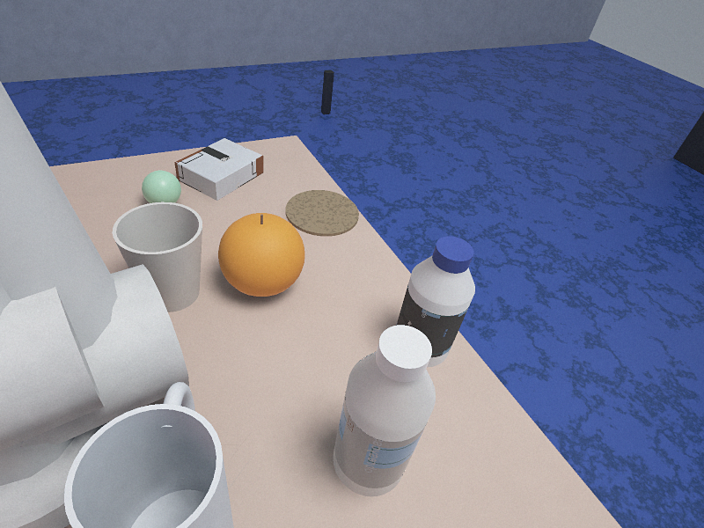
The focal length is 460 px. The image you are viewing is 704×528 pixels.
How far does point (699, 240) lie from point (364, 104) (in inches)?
74.09

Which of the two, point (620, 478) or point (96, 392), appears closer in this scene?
point (96, 392)

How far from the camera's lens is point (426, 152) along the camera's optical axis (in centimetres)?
241.6

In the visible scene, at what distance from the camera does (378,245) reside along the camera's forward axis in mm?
541

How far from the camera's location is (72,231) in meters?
0.254

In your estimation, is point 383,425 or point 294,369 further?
point 294,369

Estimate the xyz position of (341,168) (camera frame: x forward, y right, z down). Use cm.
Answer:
(219.4, -4.9, -46.0)

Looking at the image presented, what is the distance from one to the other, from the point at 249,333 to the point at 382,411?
0.198m

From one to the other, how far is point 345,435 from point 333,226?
29.7 cm

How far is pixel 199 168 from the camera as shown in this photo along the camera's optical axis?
56.5 centimetres

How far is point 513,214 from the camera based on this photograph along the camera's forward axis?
2.080 m

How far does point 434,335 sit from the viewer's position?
1.271 feet

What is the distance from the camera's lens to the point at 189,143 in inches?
86.31

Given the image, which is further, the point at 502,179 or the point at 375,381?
the point at 502,179

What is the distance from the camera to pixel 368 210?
1.963 metres

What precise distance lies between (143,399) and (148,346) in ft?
0.137

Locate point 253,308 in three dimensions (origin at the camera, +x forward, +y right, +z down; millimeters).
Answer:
(446, -96, 43)
